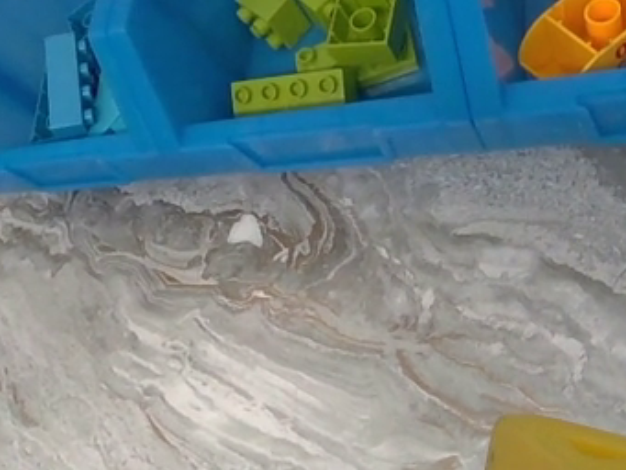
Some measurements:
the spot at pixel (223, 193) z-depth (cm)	40
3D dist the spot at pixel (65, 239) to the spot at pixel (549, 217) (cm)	28
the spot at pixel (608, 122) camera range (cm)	29
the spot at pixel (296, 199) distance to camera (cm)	38
